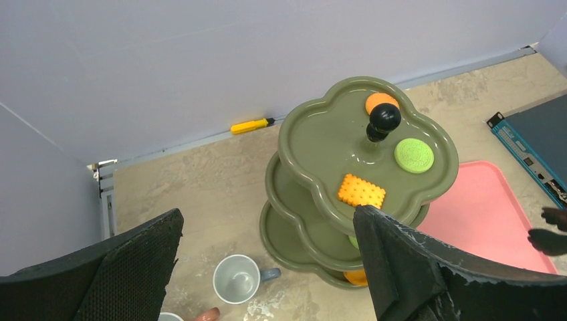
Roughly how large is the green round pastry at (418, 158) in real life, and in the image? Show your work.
True size ≈ 4.4 cm
Edge pixels: (396, 147), (431, 165)
Apparent size = √((431 − 396)² + (165 − 147)²) = 39 px
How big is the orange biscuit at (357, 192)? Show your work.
True size ≈ 4.5 cm
Edge pixels: (341, 185), (381, 203)
Apparent size = √((381 − 341)² + (203 − 185)²) = 44 px
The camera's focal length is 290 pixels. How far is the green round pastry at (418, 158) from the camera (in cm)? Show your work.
Depth = focal length × true size ÷ apparent size = 290 × 4.4 ÷ 39 = 32.7 cm
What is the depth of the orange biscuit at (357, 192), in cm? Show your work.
Depth = focal length × true size ÷ apparent size = 290 × 4.5 ÷ 44 = 29.7 cm
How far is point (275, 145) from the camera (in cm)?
62.2
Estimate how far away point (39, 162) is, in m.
0.465
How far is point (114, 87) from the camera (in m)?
0.468
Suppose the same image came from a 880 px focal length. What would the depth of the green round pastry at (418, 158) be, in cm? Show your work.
Depth = focal length × true size ÷ apparent size = 880 × 4.4 ÷ 39 = 99.3 cm
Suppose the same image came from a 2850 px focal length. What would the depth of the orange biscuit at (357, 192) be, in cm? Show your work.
Depth = focal length × true size ÷ apparent size = 2850 × 4.5 ÷ 44 = 291.5 cm
